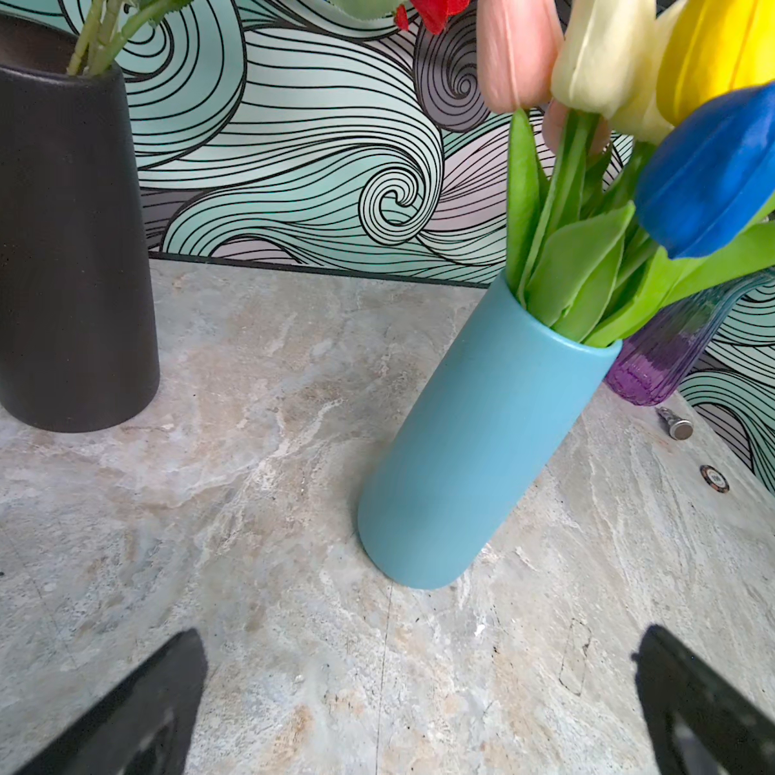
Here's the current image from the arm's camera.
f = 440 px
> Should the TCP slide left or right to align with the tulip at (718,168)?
Right.
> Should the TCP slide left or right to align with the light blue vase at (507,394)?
Right.
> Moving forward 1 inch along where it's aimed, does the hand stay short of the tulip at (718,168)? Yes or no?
Yes.
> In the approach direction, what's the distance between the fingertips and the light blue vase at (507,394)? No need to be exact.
Approximately 13 centimetres.
